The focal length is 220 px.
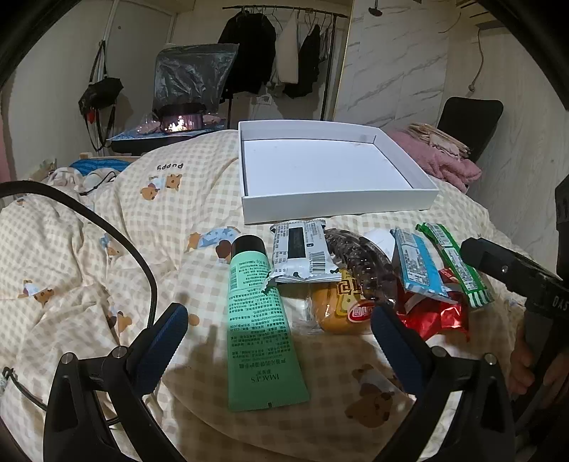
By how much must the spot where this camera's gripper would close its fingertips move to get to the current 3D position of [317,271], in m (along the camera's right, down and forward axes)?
(0.028, -0.014, 0.025)

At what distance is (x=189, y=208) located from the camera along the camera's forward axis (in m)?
0.29

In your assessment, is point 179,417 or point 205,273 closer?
point 179,417

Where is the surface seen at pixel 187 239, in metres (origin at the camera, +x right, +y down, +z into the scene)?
(-0.109, -0.003, 0.245)

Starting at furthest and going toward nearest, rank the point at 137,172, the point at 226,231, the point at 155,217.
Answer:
the point at 137,172, the point at 155,217, the point at 226,231

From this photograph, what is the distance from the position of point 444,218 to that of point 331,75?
4.806ft

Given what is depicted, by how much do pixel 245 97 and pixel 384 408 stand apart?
1.96 m

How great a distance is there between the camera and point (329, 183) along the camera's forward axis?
28.2 centimetres

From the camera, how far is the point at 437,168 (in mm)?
529

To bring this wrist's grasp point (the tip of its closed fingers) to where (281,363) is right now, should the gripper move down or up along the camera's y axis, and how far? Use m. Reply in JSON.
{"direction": "down", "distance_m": 0.045}

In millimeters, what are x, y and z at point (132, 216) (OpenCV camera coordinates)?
(-222, -40, 276)

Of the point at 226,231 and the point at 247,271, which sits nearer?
the point at 247,271

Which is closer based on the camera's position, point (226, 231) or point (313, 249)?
point (313, 249)

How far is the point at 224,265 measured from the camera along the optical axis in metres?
0.20

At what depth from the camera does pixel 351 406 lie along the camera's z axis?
0.10m

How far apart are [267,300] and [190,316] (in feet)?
0.21

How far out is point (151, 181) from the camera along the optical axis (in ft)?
1.00

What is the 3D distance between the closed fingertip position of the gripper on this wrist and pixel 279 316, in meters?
0.03

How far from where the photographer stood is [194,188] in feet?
0.98

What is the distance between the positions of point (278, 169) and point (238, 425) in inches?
11.52

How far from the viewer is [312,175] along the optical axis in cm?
28.9

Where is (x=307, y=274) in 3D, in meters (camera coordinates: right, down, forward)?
(0.020, 0.023, 0.155)

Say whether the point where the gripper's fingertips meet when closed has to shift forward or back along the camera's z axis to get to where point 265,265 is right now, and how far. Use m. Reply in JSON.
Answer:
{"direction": "forward", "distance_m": 0.048}

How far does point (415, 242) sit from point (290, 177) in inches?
7.01

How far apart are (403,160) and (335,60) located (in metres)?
1.35

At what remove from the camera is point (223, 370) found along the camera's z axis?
0.13 m

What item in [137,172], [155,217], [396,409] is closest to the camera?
[396,409]
